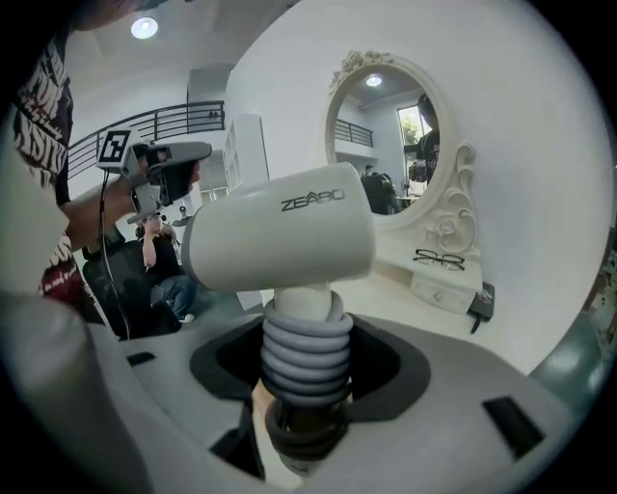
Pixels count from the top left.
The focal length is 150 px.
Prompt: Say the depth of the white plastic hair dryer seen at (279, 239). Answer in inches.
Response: 2.5 in

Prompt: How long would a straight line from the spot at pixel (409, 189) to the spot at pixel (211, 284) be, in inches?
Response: 21.8 in

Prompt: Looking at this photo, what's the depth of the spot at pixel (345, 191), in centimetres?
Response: 6.0 cm

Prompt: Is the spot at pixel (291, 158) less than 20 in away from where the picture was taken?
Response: no

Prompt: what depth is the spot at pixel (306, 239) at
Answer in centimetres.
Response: 6.2 cm

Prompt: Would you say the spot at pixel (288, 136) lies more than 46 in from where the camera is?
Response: no

